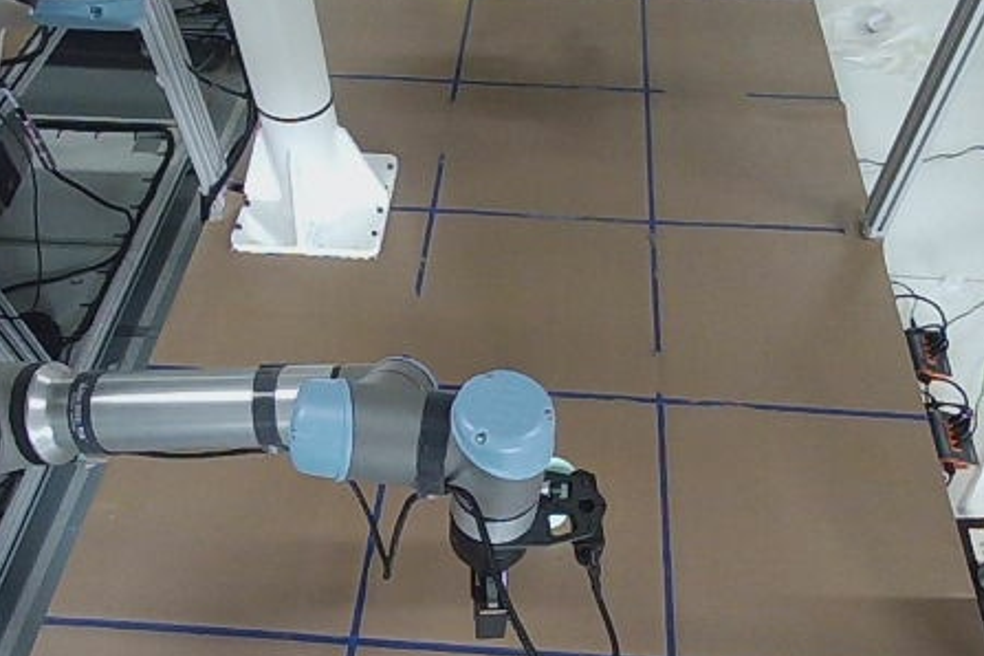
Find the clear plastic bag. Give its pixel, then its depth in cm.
(879, 36), 194.9 cm
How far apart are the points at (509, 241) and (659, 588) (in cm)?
68.1
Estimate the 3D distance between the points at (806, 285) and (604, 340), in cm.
37.4
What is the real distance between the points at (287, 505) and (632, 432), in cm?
50.7
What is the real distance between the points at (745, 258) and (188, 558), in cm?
101.4
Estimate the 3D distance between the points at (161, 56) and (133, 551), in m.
0.739
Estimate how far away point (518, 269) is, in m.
1.396
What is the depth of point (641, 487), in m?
1.149
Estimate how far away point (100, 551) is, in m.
1.090
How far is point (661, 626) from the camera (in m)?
1.034
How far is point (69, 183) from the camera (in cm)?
256.5
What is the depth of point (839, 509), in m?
1.130
